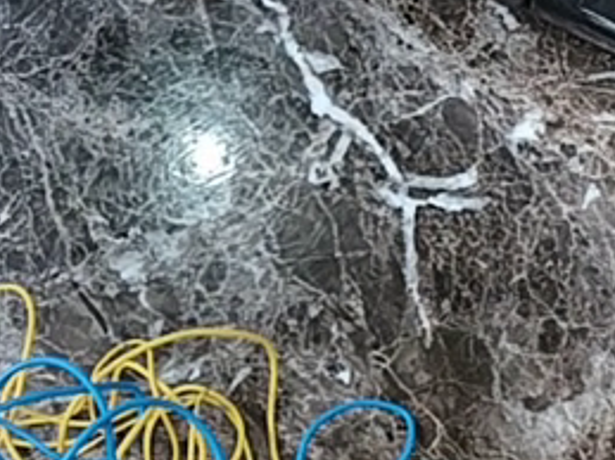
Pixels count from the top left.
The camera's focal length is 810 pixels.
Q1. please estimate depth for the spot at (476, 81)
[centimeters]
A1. 27.1 centimeters

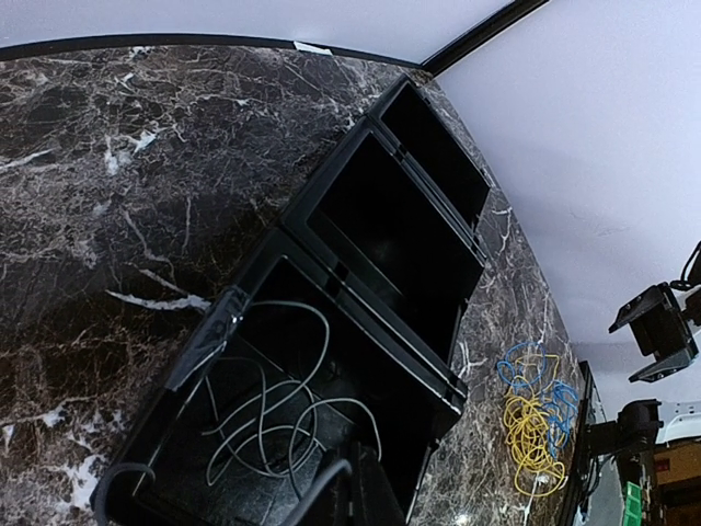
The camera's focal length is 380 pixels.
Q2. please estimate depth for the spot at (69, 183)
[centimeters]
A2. 16.2 centimeters

